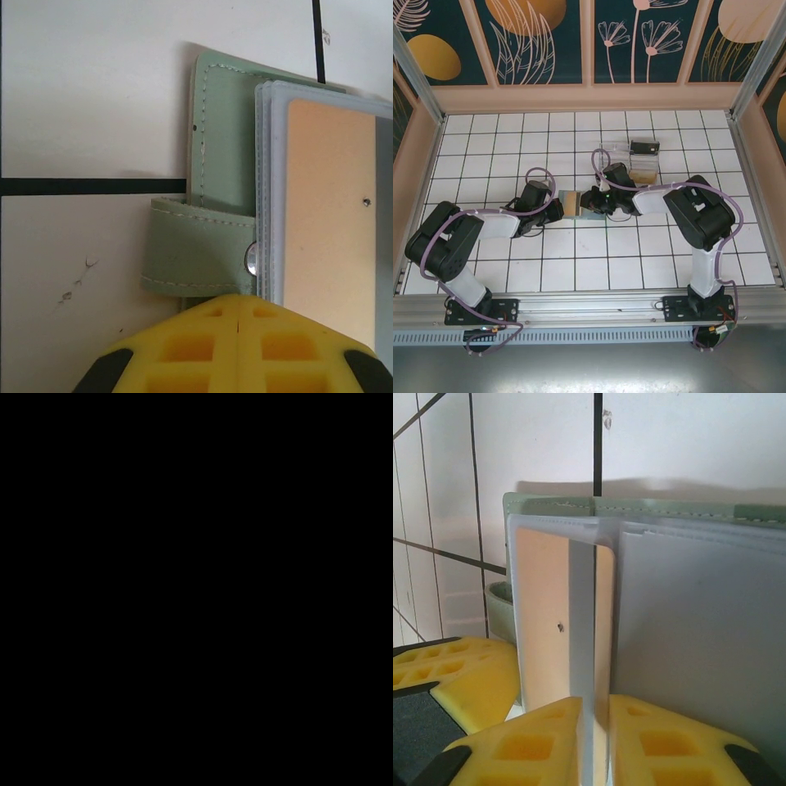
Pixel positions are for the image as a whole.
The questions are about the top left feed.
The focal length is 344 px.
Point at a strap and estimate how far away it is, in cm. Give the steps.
Pixel: (196, 246)
Edge pixels: (146, 244), (244, 257)
Span in pixels = √((244 - 146)² + (257 - 244)²) = 99 px
Real span ≈ 2.5 cm
Distance = focal length × real span / span in pixels = 344 × 2.5 / 99 = 8.7 cm
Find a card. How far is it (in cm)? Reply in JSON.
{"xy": [329, 220], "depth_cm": 10.3}
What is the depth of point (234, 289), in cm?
9.0
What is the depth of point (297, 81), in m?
0.117
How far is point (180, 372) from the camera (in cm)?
5.9
